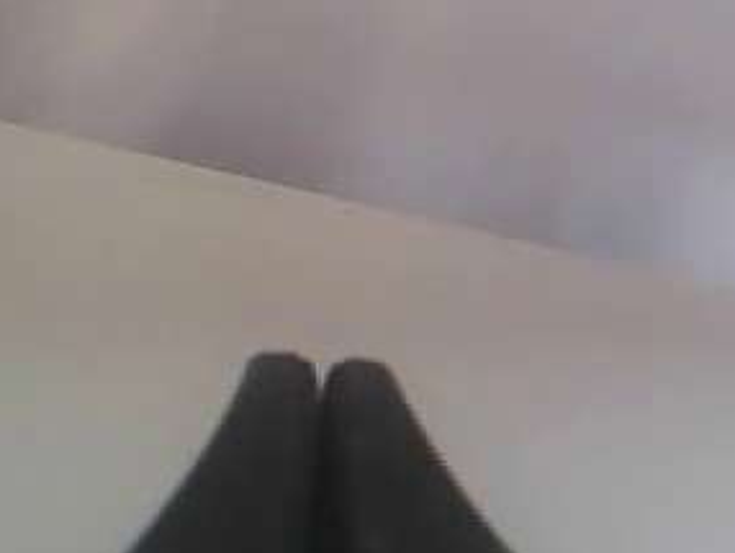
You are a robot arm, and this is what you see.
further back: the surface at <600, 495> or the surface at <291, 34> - The surface at <291, 34>.
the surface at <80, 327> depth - 632 mm.
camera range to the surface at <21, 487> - 507 mm.
